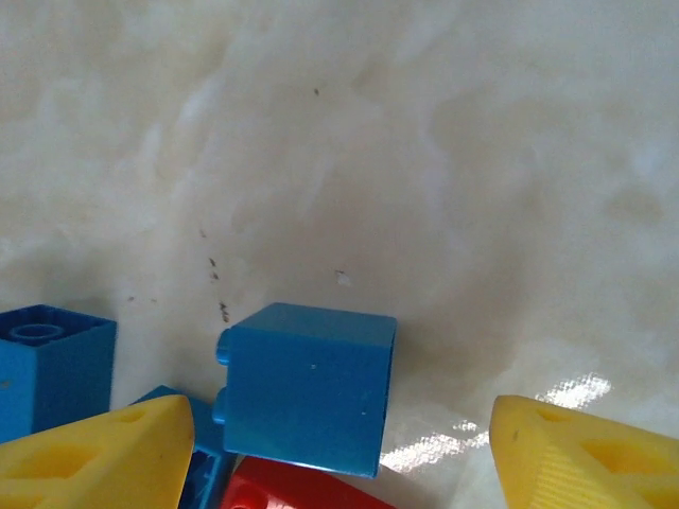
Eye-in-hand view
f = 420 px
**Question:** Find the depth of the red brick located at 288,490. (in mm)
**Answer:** about 120 millimetres

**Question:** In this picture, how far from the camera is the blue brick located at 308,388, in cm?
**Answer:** about 9.5 centimetres

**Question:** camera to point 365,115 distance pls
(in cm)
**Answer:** about 12.0 centimetres

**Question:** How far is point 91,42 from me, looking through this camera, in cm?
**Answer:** about 13.3 centimetres

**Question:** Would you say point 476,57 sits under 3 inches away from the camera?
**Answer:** no

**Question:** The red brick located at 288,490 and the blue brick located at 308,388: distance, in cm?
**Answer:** about 4.6 centimetres

